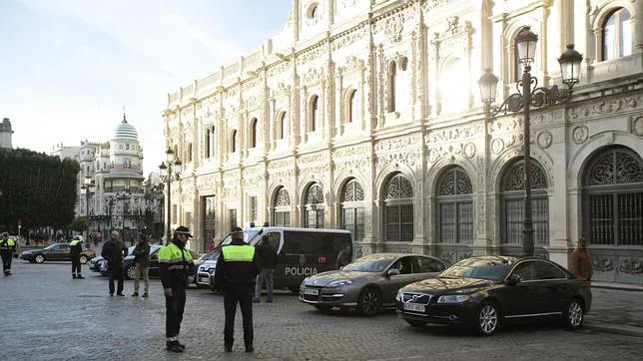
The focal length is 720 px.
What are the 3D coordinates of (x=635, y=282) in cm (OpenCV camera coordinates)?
(869, 283, 1981)

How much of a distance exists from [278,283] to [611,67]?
11.5m

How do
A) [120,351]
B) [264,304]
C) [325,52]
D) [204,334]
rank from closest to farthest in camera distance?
[120,351] < [204,334] < [264,304] < [325,52]

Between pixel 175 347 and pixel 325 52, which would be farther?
pixel 325 52

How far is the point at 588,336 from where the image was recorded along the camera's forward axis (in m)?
12.7

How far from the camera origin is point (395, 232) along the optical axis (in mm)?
29422

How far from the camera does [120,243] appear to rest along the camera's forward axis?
2058cm

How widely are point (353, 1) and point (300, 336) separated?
23.4 metres

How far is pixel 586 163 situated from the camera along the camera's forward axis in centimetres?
2138

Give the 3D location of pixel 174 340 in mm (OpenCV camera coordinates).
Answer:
(-2148, 2337, 10445)

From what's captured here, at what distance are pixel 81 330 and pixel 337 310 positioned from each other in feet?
19.5

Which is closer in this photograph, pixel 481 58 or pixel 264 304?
pixel 264 304

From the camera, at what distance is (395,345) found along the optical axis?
11.3 metres

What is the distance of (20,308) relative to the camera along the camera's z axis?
16.1m

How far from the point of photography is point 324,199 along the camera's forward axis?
34.0m

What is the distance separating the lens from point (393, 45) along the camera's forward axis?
98.0 feet

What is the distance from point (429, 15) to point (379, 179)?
7.00 meters

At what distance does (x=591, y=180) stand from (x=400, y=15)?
1147cm

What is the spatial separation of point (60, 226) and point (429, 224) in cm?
5754

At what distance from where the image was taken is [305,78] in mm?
36000

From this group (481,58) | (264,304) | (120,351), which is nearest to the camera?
(120,351)

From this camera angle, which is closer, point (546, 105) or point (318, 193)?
point (546, 105)

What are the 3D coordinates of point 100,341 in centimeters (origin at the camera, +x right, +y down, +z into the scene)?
(-350, 255, 1132)
